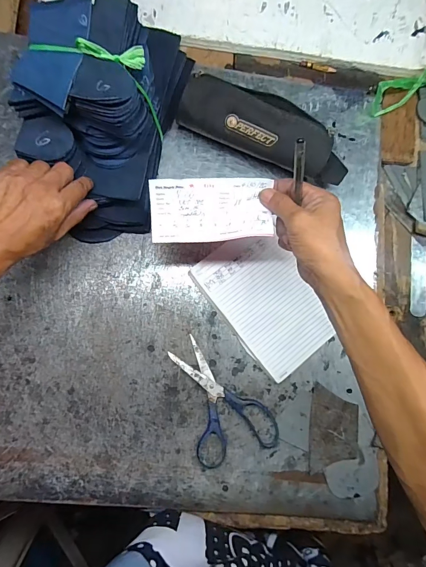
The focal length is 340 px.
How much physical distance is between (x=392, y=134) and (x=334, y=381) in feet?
1.312

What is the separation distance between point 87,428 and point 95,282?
192 mm

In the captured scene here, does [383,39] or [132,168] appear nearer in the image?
[132,168]

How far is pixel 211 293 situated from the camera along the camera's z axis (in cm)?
47.2

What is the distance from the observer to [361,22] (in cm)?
53.1

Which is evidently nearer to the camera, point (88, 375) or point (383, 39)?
point (88, 375)

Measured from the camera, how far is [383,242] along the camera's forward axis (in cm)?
52.9

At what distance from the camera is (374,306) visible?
0.320 meters

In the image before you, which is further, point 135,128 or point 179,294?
point 179,294

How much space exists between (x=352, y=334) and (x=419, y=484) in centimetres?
13.8

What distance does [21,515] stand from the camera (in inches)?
43.02

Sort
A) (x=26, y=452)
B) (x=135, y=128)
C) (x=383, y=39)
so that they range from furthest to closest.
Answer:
(x=383, y=39)
(x=26, y=452)
(x=135, y=128)

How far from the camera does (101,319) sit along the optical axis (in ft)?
1.511

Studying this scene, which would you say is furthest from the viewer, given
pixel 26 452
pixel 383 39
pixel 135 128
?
pixel 383 39

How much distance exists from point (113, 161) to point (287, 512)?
507 mm

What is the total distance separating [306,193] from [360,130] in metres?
0.258

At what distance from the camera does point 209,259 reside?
48.0 centimetres

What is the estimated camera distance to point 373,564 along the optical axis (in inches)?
52.71

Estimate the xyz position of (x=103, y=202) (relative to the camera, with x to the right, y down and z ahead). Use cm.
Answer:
(-13.4, -10.0, 41.9)

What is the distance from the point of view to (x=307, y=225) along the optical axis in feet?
1.106

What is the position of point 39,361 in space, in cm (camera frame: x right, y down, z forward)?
(-22.8, 10.2, 44.7)

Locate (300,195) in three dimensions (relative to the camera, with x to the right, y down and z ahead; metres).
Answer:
(0.094, -0.094, 0.365)

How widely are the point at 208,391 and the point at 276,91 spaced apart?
0.460 m
